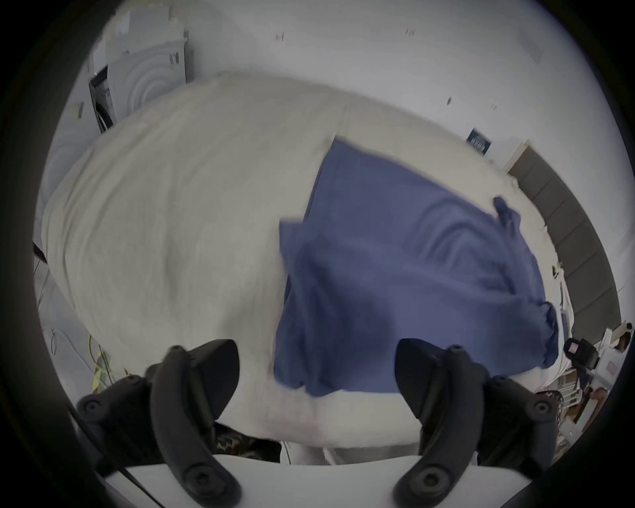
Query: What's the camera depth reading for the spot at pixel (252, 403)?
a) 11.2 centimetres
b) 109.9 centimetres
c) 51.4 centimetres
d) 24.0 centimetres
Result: a) 11.2 centimetres
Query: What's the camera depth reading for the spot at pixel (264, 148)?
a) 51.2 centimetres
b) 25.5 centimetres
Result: b) 25.5 centimetres
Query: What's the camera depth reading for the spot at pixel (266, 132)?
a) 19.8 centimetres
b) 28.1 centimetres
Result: b) 28.1 centimetres
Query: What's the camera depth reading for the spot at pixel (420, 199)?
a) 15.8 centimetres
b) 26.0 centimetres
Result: b) 26.0 centimetres
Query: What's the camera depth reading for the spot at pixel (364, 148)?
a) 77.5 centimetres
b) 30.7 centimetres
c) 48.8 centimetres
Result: b) 30.7 centimetres
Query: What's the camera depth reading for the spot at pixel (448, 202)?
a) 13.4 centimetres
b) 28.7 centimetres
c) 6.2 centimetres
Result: b) 28.7 centimetres
